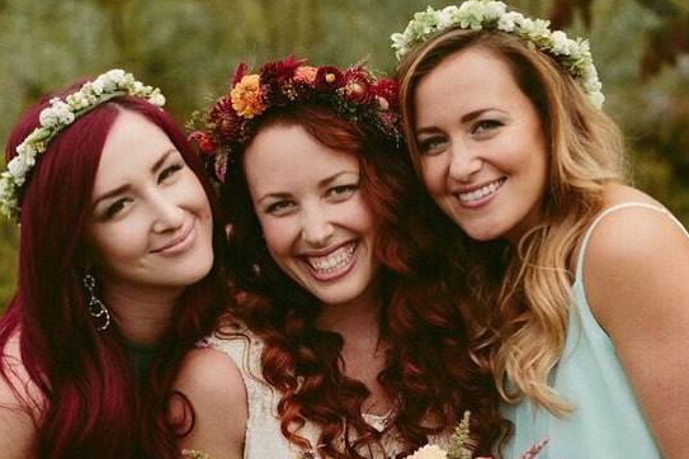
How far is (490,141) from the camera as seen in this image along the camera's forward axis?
3.31 meters

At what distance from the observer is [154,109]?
3.52 meters

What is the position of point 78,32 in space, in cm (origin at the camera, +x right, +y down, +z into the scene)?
(-136, -101, 585)

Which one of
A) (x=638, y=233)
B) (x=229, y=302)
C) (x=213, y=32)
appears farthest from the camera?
(x=213, y=32)

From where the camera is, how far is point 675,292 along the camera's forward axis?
3.09m

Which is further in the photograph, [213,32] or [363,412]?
[213,32]

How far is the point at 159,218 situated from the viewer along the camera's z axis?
338 cm

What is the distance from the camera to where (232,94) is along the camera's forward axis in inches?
137

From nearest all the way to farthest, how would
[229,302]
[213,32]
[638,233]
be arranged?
[638,233] → [229,302] → [213,32]

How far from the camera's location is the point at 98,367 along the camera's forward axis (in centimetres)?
347

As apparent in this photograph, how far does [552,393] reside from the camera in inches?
131

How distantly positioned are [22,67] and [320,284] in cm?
305

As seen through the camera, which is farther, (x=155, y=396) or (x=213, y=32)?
(x=213, y=32)

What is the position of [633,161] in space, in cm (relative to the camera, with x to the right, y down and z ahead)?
(168, -39, 663)

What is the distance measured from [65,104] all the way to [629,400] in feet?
6.11

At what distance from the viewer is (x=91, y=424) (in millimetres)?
3355

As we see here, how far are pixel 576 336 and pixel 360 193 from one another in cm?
76

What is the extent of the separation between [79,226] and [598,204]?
1.51 metres

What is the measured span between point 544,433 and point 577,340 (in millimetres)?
296

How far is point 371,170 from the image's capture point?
345 cm

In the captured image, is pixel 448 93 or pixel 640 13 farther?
pixel 640 13

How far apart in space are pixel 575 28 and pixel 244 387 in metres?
3.03

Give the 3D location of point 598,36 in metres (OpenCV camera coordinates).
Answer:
(1.32, -1.00, 5.95)
